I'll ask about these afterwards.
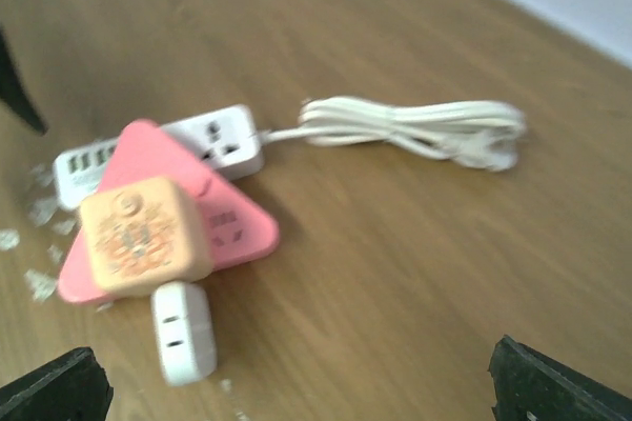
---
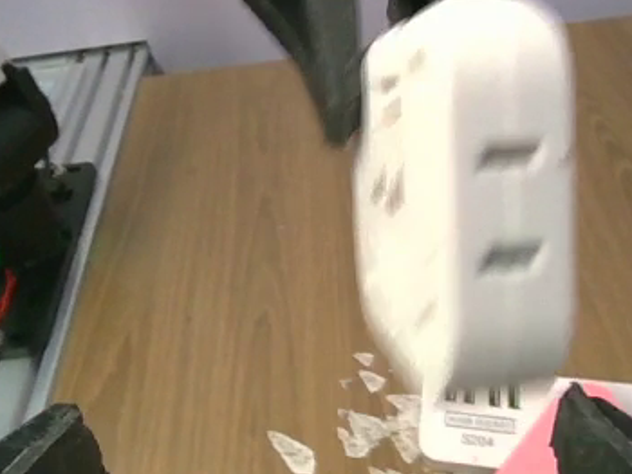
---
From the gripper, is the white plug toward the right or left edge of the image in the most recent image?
right
